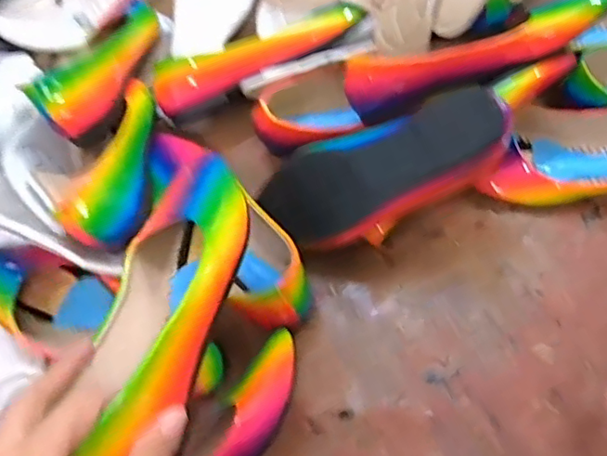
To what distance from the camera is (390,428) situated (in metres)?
0.445

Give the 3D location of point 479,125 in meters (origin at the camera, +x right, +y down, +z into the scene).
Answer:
(0.135, -0.078, 0.409)

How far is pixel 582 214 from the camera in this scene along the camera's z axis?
0.478m

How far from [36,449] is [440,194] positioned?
312mm

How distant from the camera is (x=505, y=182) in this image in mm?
494

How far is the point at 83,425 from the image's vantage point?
27.4cm

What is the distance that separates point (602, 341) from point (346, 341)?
0.207 m

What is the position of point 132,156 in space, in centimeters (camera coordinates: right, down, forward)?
(-14.5, -6.6, 52.3)

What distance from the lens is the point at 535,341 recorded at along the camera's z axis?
0.449 meters

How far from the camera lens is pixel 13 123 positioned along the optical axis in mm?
648

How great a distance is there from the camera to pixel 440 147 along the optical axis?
43.0 cm

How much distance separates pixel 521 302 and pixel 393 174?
15.3 centimetres

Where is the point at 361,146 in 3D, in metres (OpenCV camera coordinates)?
(0.050, -0.068, 0.456)

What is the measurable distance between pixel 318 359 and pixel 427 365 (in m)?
0.088

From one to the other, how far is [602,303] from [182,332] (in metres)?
0.333

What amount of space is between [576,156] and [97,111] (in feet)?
1.466

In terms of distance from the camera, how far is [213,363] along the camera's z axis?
0.466 meters

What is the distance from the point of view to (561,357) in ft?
1.441
